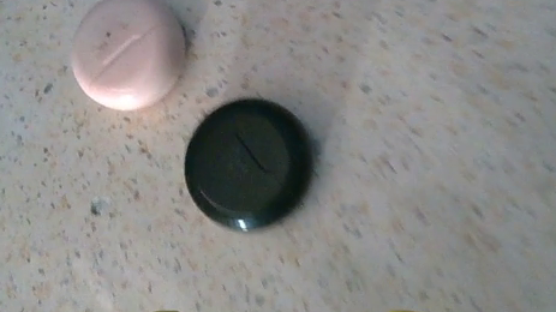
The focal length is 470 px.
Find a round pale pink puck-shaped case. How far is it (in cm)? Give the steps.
Pixel: (127, 49)
Edges: (73, 46), (185, 58)
Size in pixels = sqrt((185 - 73)^2 + (58 - 46)^2) = 113 px
Real size: about 4.7 cm
Distance from the camera = focal length * real size / size in pixels = 470 * 4.7 / 113 = 19.5 cm
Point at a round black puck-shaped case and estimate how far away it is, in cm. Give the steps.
Pixel: (247, 163)
Edges: (219, 223), (278, 105)
Size in pixels = sqrt((278 - 219)^2 + (223 - 105)^2) = 132 px
Real size: about 4.8 cm
Distance from the camera = focal length * real size / size in pixels = 470 * 4.8 / 132 = 17.1 cm
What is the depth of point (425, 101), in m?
0.170
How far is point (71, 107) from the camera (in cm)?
21.6
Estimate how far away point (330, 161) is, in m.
0.177
